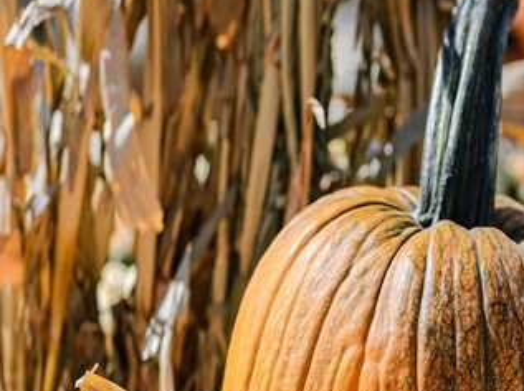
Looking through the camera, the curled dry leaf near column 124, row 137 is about 116.1 cm away.
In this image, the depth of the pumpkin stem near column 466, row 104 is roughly 108.0 cm.
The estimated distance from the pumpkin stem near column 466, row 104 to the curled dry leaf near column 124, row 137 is 23.7 cm.
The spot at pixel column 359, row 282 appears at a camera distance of 104.4 cm.
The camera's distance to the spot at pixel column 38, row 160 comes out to 119.5 cm.
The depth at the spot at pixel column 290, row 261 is 107.2 cm.
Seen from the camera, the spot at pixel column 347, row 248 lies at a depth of 105.5 cm.
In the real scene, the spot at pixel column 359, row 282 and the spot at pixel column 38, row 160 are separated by 27.7 cm, point to point.
